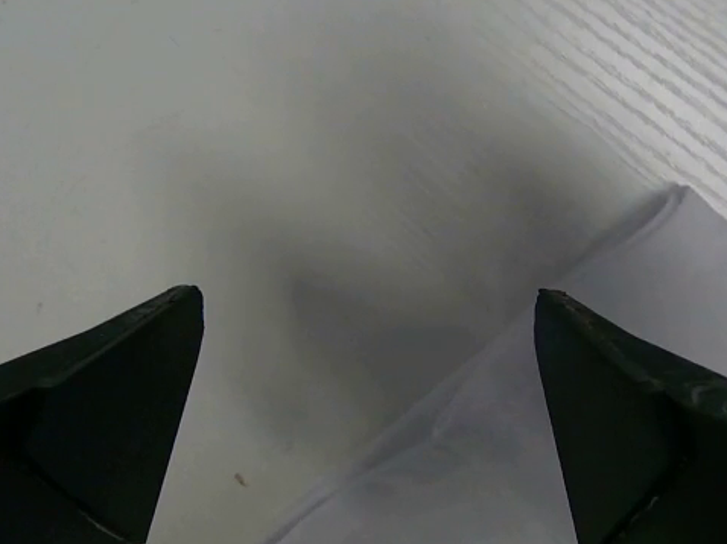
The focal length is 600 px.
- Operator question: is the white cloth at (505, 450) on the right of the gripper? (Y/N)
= Y
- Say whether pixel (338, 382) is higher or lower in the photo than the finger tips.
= lower
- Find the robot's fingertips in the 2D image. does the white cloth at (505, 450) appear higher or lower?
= lower
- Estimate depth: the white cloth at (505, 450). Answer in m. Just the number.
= 0.206
